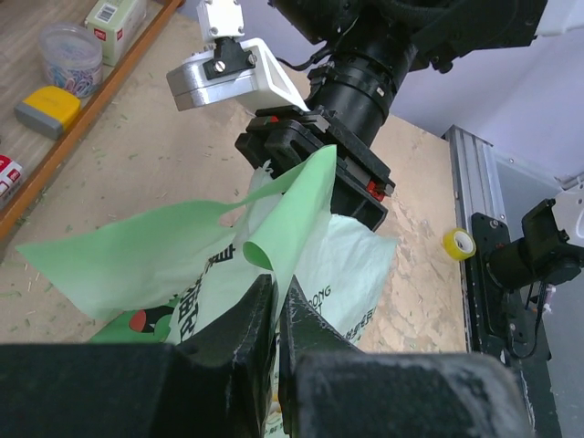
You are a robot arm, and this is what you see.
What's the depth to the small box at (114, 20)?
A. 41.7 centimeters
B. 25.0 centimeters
A. 41.7 centimeters
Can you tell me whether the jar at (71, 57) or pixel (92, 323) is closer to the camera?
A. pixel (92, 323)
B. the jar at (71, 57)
A. pixel (92, 323)
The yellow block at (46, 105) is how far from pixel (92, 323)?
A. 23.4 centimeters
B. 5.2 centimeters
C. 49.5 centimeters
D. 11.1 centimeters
A. 23.4 centimeters
